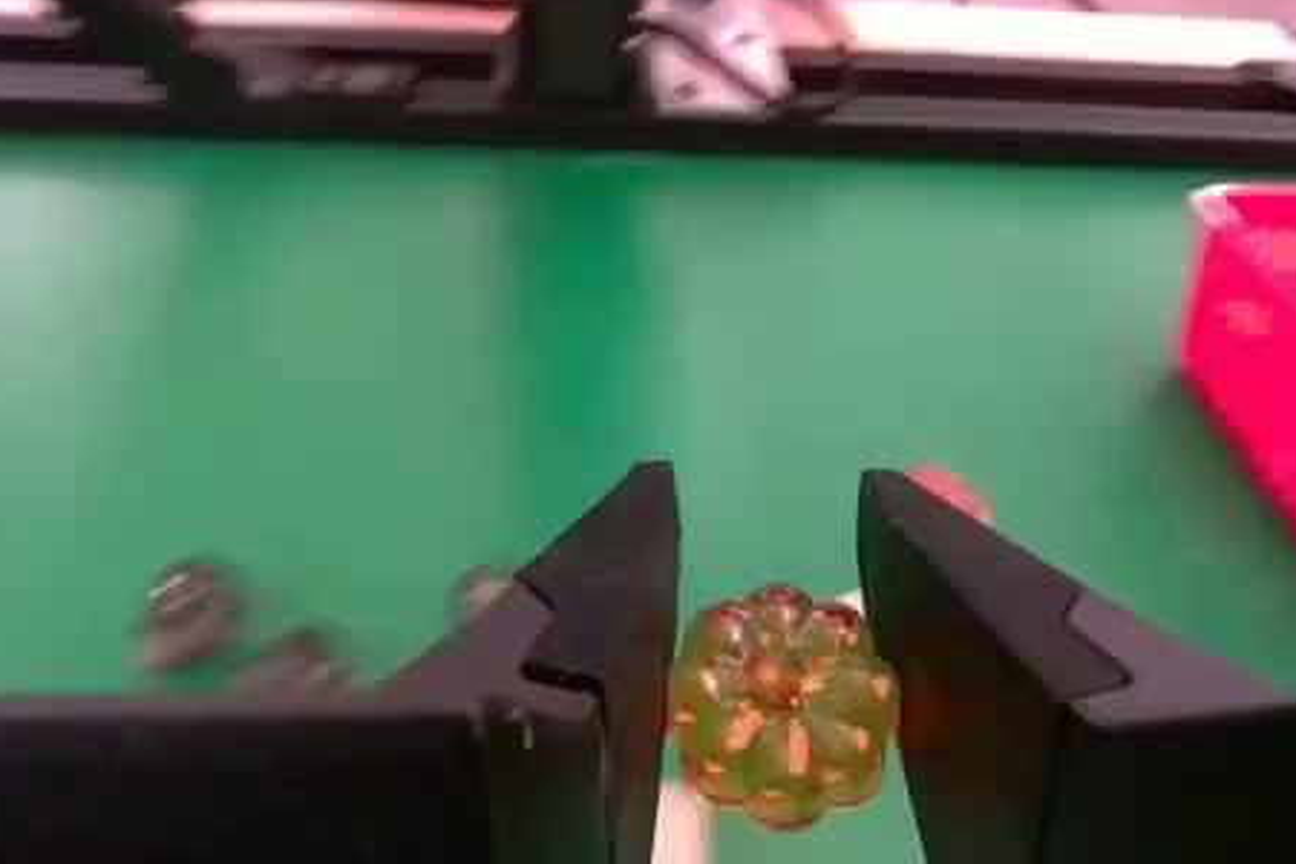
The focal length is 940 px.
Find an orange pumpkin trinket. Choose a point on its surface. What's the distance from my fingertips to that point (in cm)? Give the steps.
Where the fingertips would meet: at (775, 508), depth ≈ 10.9 cm
Orange pumpkin trinket: at (781, 704), depth ≈ 7.7 cm
Forward = object depth − fingertip depth = 7.7 − 10.9 = -3.2 cm
Right of the fingertips ≈ -0.2 cm
Down from the fingertips ≈ 1.1 cm
Straight-line distance = √(forward² + right² + down²) = √((-3.2)² + (-0.2)² + 1.1²) = 3.4 cm
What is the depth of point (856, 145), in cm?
38.2
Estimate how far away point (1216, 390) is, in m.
0.28
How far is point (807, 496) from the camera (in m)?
0.25
